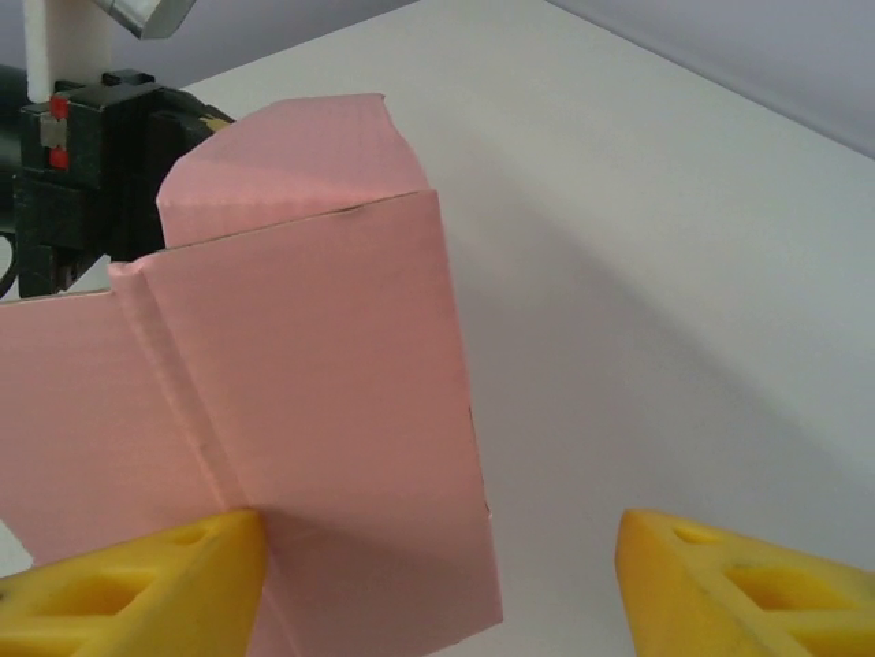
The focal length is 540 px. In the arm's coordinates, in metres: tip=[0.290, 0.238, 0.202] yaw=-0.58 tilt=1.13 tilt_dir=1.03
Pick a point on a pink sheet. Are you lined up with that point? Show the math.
Pink sheet: at (268, 366)
Going straight down, the gripper lands at: (452, 555)
Gap right in the image ≈ -0.025 m
Gap up in the image ≈ 0.016 m
Image right, in the arm's axes = (cos(yaw), sin(yaw)) = (cos(-0.58), sin(-0.58)) = (0.836, -0.548)
Image up, in the arm's axes = (-sin(yaw), cos(yaw)) = (0.548, 0.836)
Move = gap right × image right + gap up × image up = -0.025 × (0.836, -0.548) + 0.016 × (0.548, 0.836) = (-0.012, 0.027) m
Goal = tip + move = (0.290, 0.238) + (-0.012, 0.027) = (0.278, 0.265) m
Length of the move = √((-0.012)² + 0.027²) = 0.030 m
Lined up (within 0.02 m)? 0.030 ≥ 0.02, so no
